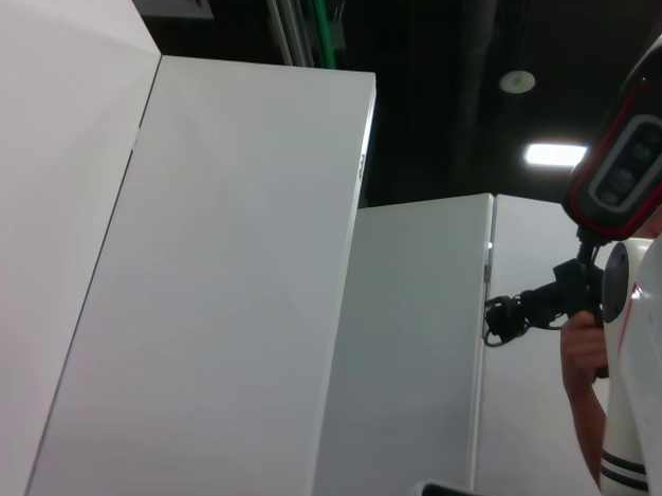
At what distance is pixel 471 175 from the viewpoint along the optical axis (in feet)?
13.97

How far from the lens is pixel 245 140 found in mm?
1067

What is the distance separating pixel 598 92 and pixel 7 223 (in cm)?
363.9

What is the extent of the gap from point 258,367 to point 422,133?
3343mm

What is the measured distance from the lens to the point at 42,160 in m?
0.84

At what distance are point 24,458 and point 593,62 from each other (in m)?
3.48

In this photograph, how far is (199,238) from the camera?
3.312 ft

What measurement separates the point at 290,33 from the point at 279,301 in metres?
2.19

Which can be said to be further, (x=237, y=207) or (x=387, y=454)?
(x=387, y=454)

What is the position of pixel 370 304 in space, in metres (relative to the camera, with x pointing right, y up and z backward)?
(0.095, -0.135, -1.543)

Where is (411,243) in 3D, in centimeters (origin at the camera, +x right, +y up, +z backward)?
(19.8, 1.0, -157.8)

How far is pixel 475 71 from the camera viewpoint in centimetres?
354.0

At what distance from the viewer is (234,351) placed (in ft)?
3.13

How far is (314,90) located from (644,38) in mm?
2907

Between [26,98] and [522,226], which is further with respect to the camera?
[522,226]

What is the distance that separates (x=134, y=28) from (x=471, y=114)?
3091 millimetres

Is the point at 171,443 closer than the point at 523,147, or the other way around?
the point at 171,443

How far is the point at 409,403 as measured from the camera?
1.41 meters

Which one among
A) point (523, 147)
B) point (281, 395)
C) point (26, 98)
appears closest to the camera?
point (26, 98)

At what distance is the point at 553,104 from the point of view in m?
3.87

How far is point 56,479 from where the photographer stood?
0.90m

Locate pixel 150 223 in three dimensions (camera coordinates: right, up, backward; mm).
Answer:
(-285, 38, -1017)

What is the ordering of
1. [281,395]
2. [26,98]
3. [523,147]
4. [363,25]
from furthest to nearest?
[523,147] > [363,25] > [281,395] > [26,98]
